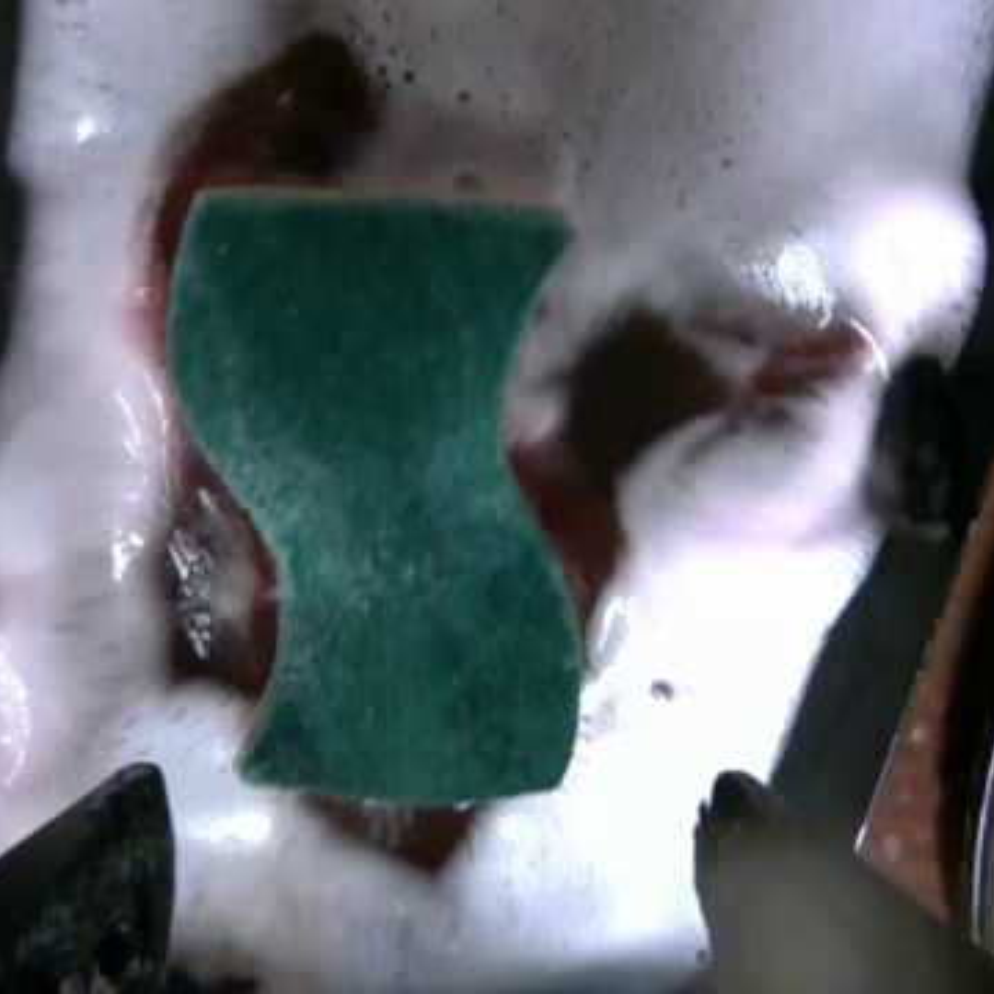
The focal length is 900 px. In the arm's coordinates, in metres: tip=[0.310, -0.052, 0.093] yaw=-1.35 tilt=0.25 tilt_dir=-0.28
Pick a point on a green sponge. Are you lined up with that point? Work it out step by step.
Green sponge: at (379, 498)
Spot straight below the gripper: (383, 586)
Gap right in the picture ≈ 0.000 m
Gap up in the picture ≈ 0.017 m
Picture right, in the arm's axes = (cos(yaw), sin(yaw)) = (cos(-1.35), sin(-1.35)) = (0.219, -0.976)
Picture up, in the arm's axes = (-sin(yaw), cos(yaw)) = (0.976, 0.219)
Move = gap right * picture right + gap up * picture up = 0.000 * (0.219, -0.976) + 0.017 * (0.976, 0.219) = (0.017, 0.004) m
New position = tip + move = (0.310, -0.052) + (0.017, 0.004) = (0.327, -0.048) m
Length of the move = sqrt(0.017^2 + 0.004^2) = 0.017 m
Lined up (within 0.02 m)? 0.017 < 0.02, so yes
